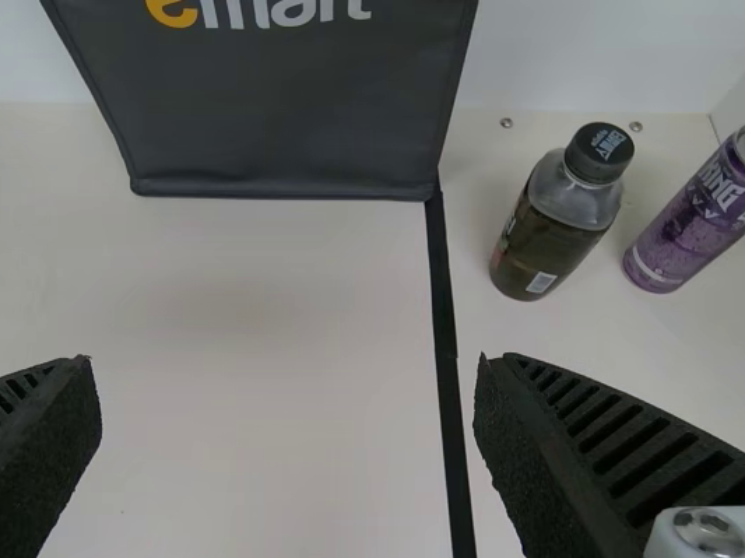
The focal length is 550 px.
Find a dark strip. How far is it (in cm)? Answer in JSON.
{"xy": [439, 258], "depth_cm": 51.7}
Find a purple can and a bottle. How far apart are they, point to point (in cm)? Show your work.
Purple can: pixel (727, 196), depth ≈ 38.9 cm
Bottle: pixel (569, 202), depth ≈ 38.3 cm
Offset across the image ≈ 11.7 cm
Depth offset = 38.9 - 38.3 = 0.6 cm
Total distance = sqrt(offset across the image^2 + depth offset^2) = sqrt(11.7^2 + 0.6^2) = 11.7 cm
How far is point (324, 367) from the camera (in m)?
0.467
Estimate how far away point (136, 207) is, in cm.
53.5
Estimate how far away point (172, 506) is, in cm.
41.6
